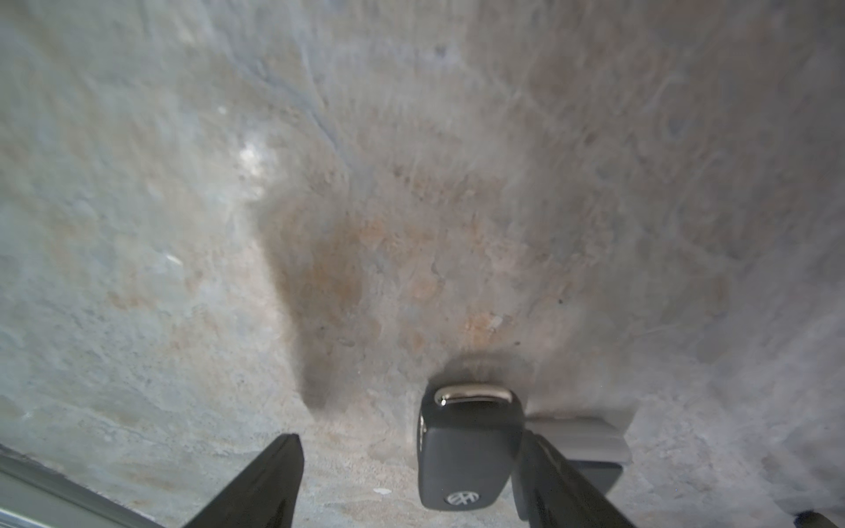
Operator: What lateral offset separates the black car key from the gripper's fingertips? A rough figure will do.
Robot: Right: 17 millimeters
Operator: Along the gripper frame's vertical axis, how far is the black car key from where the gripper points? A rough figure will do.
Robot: Up: 15 millimeters
